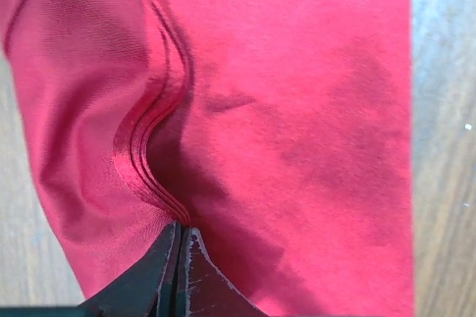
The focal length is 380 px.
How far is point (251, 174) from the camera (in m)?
0.163
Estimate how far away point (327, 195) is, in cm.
16.2
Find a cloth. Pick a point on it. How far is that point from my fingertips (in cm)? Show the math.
Where the fingertips would meet: at (182, 235), depth ≈ 14.8 cm
Cloth: at (211, 80), depth ≈ 15.7 cm
Forward = object depth − fingertip depth = 15.7 − 14.8 = 0.9 cm
Right of the fingertips ≈ 1.1 cm
Down from the fingertips ≈ -6.2 cm
Distance = √(forward² + right² + down²) = √(0.9² + 1.1² + (-6.2)²) = 6.4 cm
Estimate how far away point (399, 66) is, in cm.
14.7
